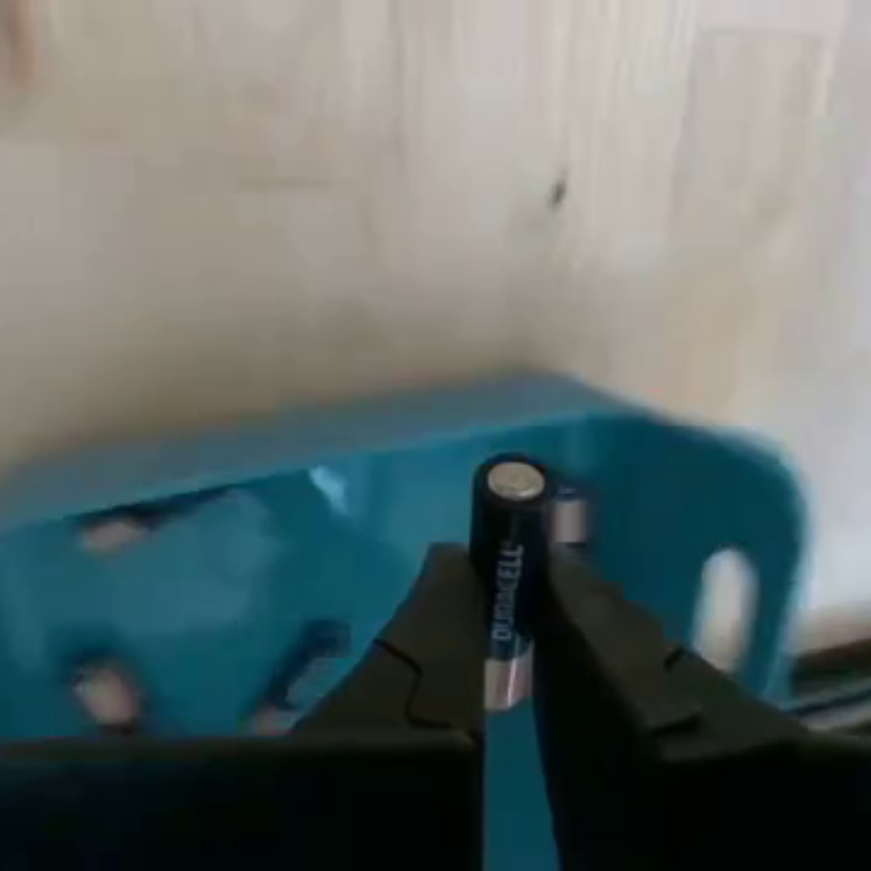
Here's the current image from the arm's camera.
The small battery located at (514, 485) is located 2.0 centimeters from the end effector's fingertips.
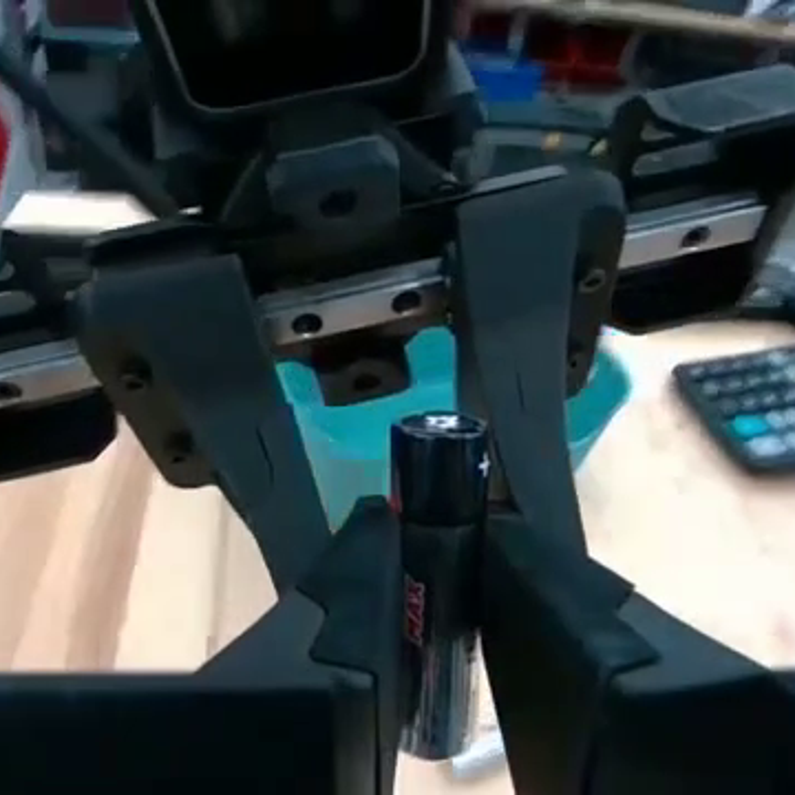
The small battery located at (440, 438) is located 2.2 centimeters from the end effector's fingertips.
